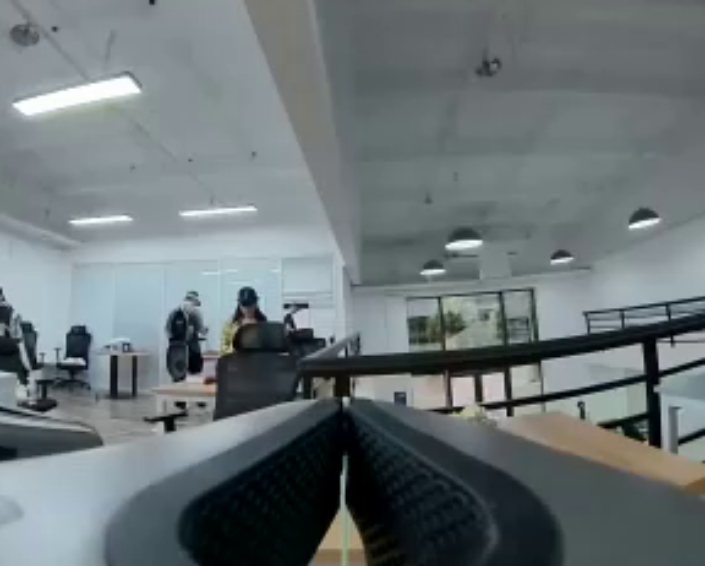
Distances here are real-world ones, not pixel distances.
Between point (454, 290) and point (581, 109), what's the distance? about 13.6ft
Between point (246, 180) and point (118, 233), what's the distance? about 9.5ft
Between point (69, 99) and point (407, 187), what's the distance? about 17.9ft
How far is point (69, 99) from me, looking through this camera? about 7.5ft
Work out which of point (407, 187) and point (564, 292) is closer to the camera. point (407, 187)
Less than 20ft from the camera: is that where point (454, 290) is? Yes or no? no
